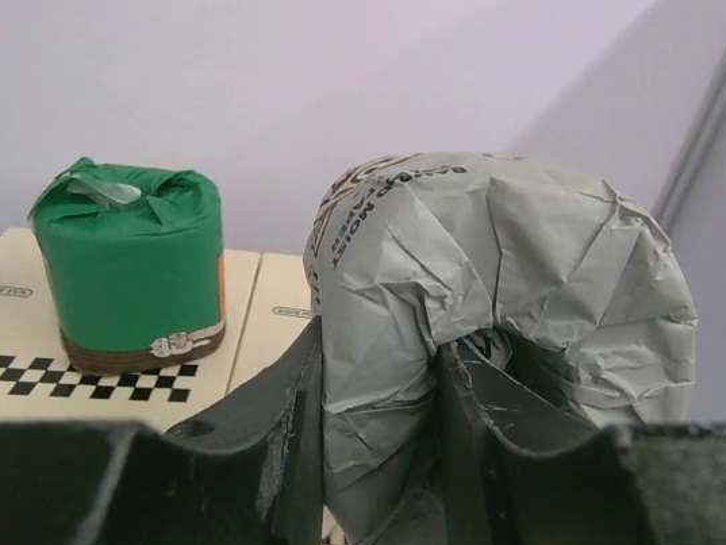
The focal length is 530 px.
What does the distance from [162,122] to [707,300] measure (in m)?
0.807

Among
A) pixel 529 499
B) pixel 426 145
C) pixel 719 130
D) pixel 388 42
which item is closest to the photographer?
pixel 529 499

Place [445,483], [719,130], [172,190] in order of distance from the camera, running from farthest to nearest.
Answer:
[719,130] > [172,190] > [445,483]

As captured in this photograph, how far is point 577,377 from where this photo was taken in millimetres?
127

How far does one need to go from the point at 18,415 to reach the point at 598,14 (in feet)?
2.329

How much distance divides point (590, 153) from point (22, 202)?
2.312 feet

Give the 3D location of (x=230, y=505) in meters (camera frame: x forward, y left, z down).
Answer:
(0.054, 0.013, 0.023)

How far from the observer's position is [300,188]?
24.67 inches

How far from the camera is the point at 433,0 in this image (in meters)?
0.557

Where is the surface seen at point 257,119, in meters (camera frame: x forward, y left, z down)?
(0.568, 0.112, -0.163)

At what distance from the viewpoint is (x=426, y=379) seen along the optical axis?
0.118m

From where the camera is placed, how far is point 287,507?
0.073m

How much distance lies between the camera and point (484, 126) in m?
0.662

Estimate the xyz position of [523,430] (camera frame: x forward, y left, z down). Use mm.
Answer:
(71, -22, 22)

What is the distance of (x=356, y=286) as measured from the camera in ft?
0.370

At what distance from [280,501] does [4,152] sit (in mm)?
564

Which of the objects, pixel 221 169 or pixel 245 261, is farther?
pixel 221 169

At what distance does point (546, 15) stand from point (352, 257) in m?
0.618

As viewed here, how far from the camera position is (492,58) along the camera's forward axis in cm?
61.6

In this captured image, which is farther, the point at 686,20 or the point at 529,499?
the point at 686,20

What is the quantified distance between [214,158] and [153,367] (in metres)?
0.273

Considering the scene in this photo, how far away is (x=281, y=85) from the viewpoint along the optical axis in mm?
556

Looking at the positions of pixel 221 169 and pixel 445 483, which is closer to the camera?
pixel 445 483
